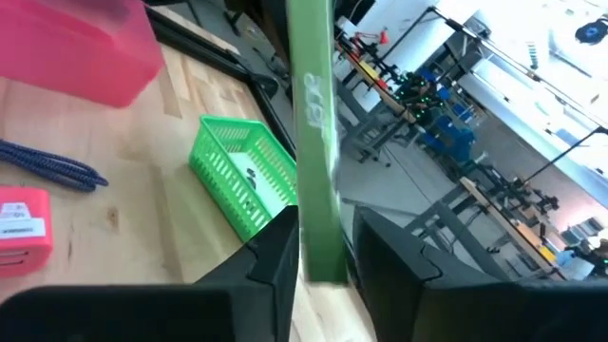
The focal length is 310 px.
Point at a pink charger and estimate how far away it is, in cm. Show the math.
Pixel: (26, 229)
Edges: (26, 188), (26, 273)
Apparent size = 273 - 188 = 85 px
Physical size: about 4.9 cm
Depth = focal length * physical size / apparent size = 310 * 4.9 / 85 = 17.9 cm
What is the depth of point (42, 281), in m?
0.185
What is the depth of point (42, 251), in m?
0.173
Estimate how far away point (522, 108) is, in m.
4.159
